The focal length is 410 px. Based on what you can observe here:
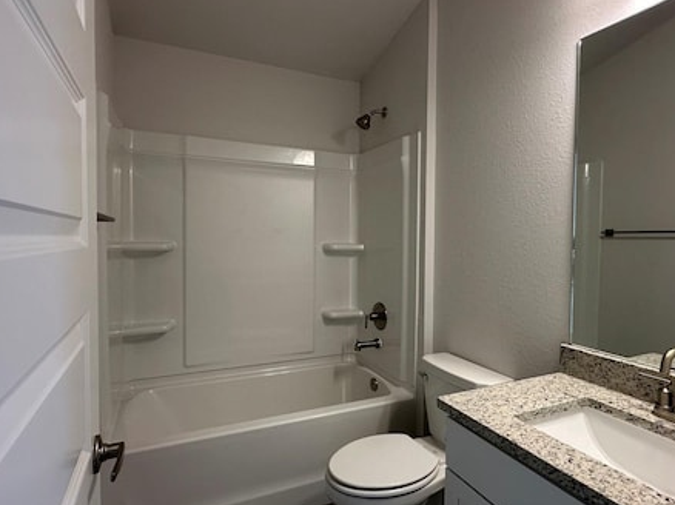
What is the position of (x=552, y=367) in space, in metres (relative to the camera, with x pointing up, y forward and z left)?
(-0.42, 1.47, -0.79)

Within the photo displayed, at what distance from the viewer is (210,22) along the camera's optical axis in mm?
2174

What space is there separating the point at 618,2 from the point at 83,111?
4.96ft

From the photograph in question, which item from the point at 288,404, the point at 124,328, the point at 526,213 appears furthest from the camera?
the point at 288,404

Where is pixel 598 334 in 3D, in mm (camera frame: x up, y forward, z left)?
(-272, 1319, -863)

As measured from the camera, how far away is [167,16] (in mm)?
2106

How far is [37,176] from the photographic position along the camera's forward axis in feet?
1.48

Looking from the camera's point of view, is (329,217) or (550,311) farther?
(329,217)

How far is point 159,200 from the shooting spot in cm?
231

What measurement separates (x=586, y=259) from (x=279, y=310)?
179 centimetres

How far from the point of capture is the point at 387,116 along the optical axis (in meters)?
2.46

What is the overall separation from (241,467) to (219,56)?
220 cm

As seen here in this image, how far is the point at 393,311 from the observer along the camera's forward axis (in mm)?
2314

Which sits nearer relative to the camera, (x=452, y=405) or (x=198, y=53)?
(x=452, y=405)

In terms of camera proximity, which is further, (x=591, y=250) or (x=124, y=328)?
(x=124, y=328)

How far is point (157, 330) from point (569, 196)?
6.78 ft

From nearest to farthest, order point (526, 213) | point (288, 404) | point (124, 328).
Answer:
point (526, 213), point (124, 328), point (288, 404)

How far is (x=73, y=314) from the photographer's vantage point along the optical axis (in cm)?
63

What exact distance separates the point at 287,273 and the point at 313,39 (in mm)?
1397

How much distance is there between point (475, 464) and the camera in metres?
1.05

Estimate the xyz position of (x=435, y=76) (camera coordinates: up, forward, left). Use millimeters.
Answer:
(885, 2036, -495)

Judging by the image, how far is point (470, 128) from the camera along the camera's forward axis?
71.6 inches

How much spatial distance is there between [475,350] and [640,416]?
2.60 feet
